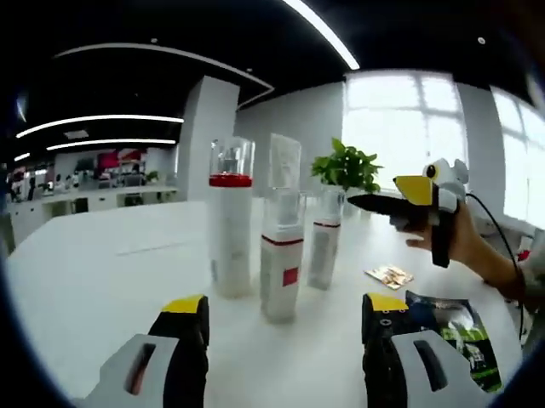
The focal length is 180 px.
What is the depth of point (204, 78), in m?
2.079
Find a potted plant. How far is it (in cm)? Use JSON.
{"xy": [345, 166], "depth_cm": 79.8}
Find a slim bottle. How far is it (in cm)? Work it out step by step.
Pixel: (324, 242)
Edges: (312, 236), (338, 239)
Size in pixels = sqrt((338 - 312)^2 + (239 - 236)^2) = 26 px
Physical size ≈ 3.0 cm
Depth = focal length * physical size / size in pixels = 180 * 3.0 / 26 = 20.8 cm
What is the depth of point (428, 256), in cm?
30.0
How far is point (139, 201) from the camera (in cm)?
299.2
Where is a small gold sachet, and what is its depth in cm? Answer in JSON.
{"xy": [389, 275], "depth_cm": 23.3}
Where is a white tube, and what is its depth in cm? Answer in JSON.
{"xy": [283, 166], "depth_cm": 23.3}
